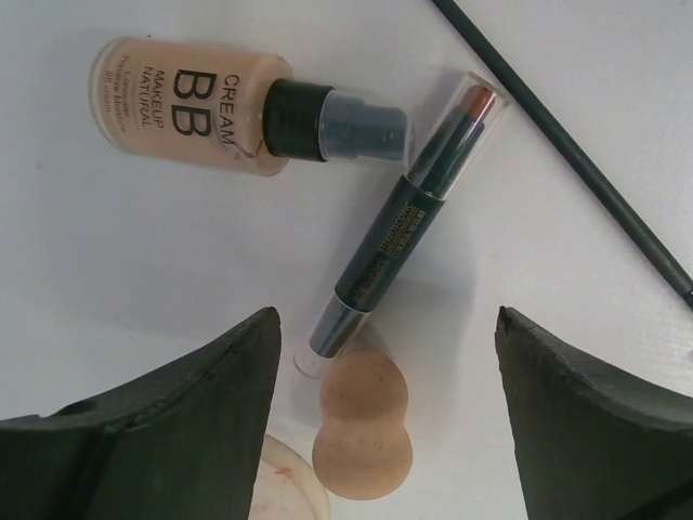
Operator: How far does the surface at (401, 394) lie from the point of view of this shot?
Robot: Its depth is about 16.7 cm.
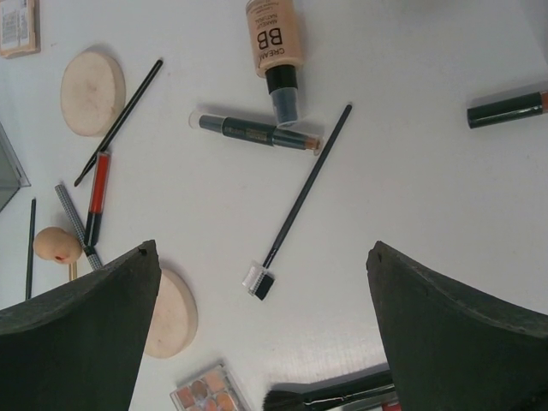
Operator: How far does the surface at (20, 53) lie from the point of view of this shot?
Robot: Its depth is about 44.1 cm.
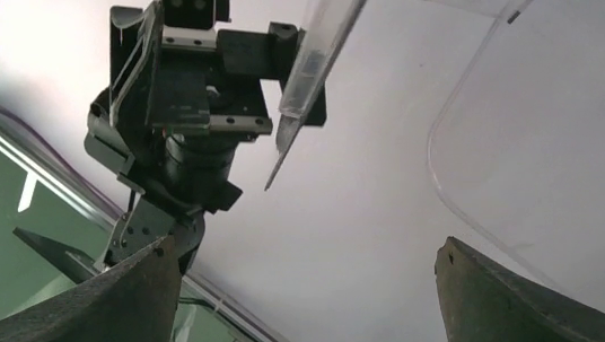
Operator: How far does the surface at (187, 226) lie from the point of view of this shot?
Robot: Its depth is about 42.6 cm.
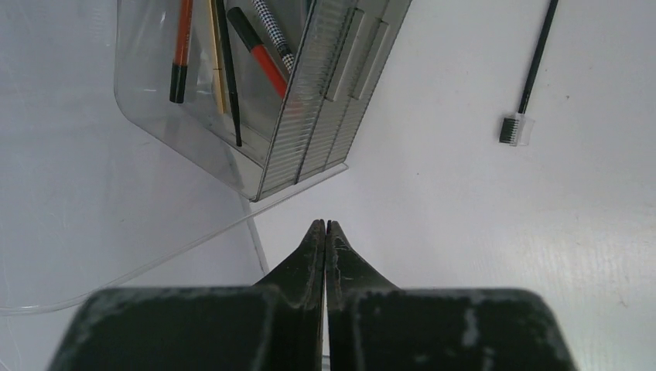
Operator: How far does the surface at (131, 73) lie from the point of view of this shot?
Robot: Its depth is about 32.9 cm.
